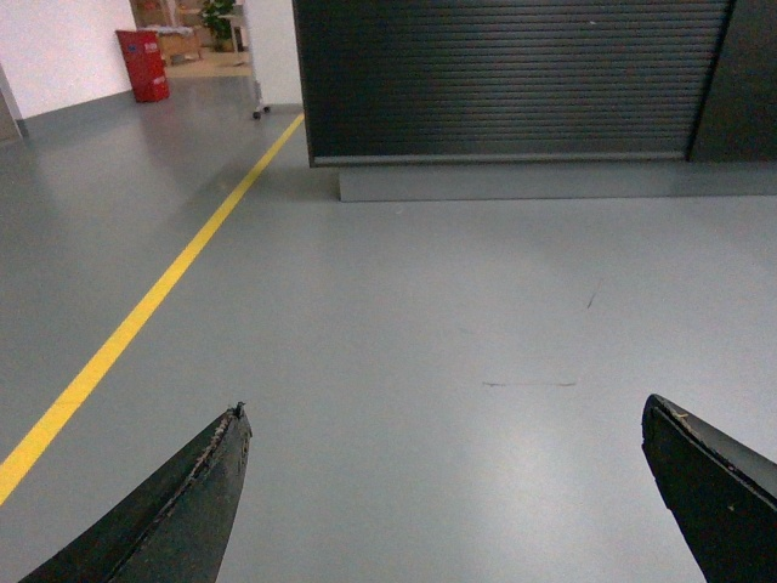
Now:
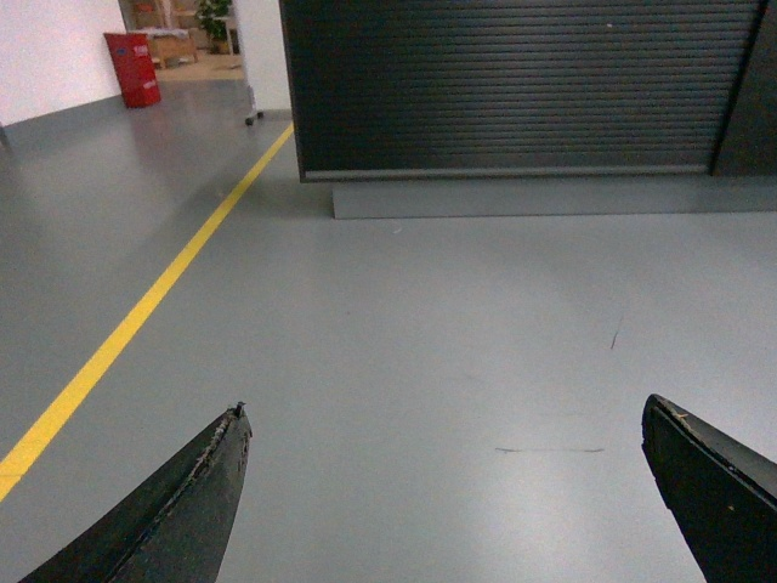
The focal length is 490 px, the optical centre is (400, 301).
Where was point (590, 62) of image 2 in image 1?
[576, 56]
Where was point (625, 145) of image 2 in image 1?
[609, 133]
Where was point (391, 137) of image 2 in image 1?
[394, 126]
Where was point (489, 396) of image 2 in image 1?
[482, 346]
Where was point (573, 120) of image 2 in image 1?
[561, 110]
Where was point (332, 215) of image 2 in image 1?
[338, 198]
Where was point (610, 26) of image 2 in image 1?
[593, 23]
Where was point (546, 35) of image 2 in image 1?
[536, 32]
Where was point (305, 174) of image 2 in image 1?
[314, 159]
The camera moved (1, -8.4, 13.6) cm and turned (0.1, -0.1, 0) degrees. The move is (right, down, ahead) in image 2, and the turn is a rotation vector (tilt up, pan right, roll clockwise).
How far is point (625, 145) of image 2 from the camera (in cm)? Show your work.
Same point in image 1: (609, 133)
Lens distortion: small
With the camera's turn undone = (609, 133) rotated by (-0.1, 0.1, 0) degrees = (610, 134)
Parallax in x = 610 − 625 = -15 px
Pixels from centre = 610 − 400 = 210 px
Depth = (focal length × move right − pixels from centre × move ahead) / parallax = (490 × 1 − 210 × 13.6) / (-15) = (490 − 2856) / (-15) = -2366 / (-15) = 157.7 cm
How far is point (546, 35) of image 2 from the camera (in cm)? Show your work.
Same point in image 1: (536, 32)
Lens distortion: small
With the camera's turn undone = (536, 32) rotated by (-0.1, 0.1, 0) degrees = (537, 33)
Parallax in x = 537 − 546 = -9 px, too small to triangulate
Depth ≈ 140.6 cm
